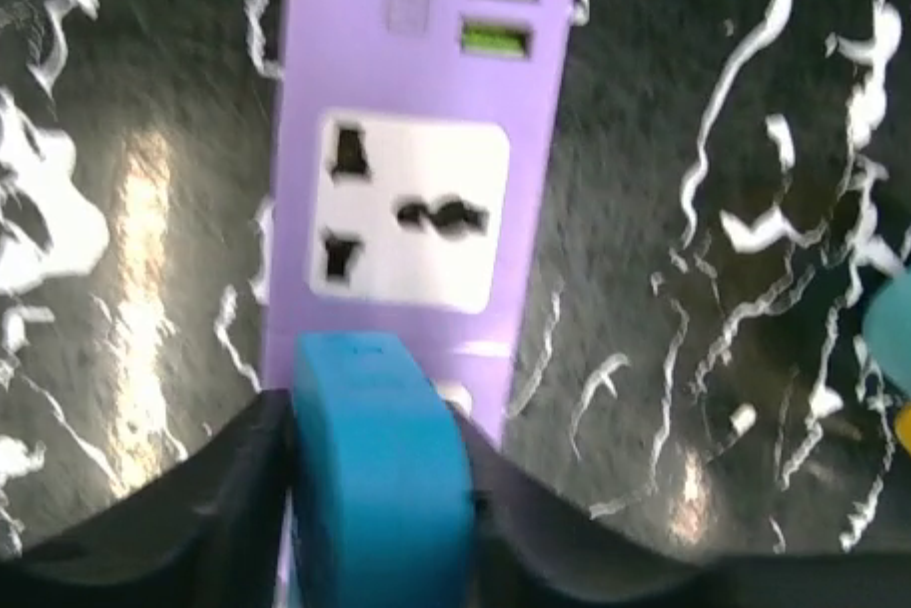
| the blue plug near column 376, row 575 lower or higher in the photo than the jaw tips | lower |
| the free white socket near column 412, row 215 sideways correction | 0.01 m to the right |
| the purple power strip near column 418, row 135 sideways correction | 0.01 m to the right |
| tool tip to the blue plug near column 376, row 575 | 0.05 m |
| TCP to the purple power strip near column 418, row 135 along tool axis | 0.03 m |
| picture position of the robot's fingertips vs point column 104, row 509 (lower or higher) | higher |
